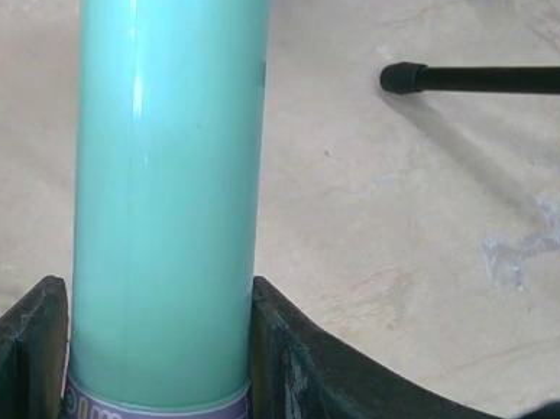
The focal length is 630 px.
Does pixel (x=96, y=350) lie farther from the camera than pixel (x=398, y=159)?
no

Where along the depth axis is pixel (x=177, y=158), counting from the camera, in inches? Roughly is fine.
4

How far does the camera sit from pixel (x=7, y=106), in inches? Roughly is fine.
15

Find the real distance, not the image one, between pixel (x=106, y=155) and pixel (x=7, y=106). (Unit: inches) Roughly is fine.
13

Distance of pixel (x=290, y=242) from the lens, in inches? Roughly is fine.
15

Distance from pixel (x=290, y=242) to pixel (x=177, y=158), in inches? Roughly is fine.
11

